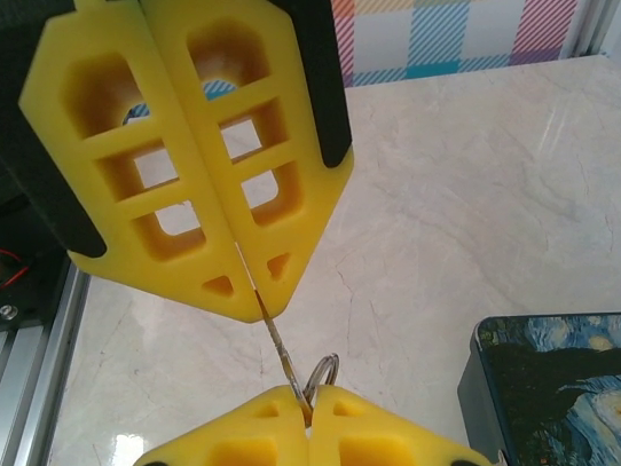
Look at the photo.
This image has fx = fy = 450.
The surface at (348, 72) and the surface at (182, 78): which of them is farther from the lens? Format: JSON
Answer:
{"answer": "surface at (348, 72)"}
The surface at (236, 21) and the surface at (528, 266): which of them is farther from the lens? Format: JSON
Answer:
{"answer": "surface at (528, 266)"}
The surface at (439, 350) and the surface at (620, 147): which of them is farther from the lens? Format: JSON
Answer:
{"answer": "surface at (620, 147)"}
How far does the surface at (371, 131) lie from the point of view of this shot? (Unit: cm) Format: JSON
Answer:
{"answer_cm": 56.6}
